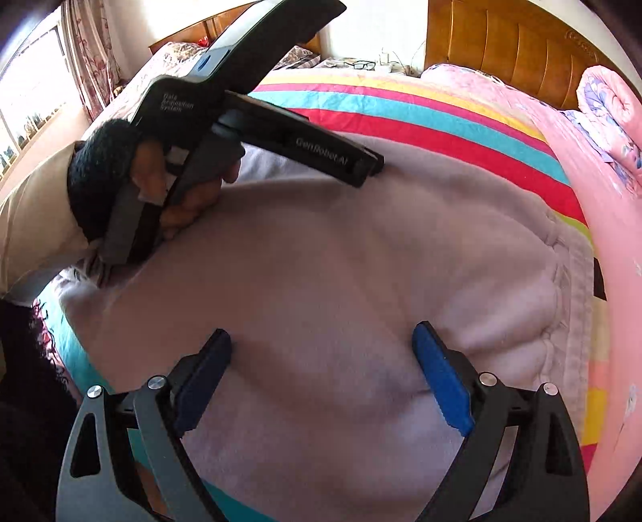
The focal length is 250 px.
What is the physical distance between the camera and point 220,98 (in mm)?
90

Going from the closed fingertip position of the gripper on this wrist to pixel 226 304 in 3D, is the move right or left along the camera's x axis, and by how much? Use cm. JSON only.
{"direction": "left", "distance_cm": 5.5}

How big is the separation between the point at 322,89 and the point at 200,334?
0.35 metres

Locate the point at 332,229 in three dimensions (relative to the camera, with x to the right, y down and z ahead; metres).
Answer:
(0.006, -0.021, 0.145)

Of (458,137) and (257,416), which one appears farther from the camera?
(458,137)

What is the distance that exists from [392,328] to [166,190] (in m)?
0.15

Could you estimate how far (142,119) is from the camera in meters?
0.07

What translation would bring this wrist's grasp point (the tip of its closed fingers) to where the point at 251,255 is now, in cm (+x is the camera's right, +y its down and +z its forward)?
(-4.4, -4.3, 1.4)

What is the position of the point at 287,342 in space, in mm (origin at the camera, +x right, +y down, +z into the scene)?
(-17, 37, 114)

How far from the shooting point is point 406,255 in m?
0.13

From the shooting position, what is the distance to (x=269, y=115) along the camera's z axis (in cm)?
10.1

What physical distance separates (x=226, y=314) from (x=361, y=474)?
106 millimetres

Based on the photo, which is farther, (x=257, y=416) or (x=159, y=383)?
(x=257, y=416)

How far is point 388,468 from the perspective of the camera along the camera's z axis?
7.8cm

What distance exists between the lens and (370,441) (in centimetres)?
8.7

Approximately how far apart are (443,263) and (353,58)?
4.975ft

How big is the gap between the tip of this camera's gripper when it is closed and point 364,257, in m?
0.05

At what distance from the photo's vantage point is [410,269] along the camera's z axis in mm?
124

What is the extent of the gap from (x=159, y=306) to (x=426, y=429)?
0.17m

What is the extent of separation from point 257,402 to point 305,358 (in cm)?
3.2

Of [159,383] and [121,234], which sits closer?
[159,383]

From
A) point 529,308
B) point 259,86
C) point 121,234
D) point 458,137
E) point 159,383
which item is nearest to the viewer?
point 159,383

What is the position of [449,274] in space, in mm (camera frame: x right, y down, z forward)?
(67, 5, 118)

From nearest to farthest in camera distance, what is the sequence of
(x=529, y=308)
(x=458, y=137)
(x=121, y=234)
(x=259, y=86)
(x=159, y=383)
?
(x=159, y=383)
(x=529, y=308)
(x=121, y=234)
(x=458, y=137)
(x=259, y=86)

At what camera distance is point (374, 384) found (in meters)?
0.10

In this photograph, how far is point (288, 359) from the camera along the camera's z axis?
0.359 feet

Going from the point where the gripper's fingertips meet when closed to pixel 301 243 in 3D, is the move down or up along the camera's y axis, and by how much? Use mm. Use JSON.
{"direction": "up", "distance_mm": 49}
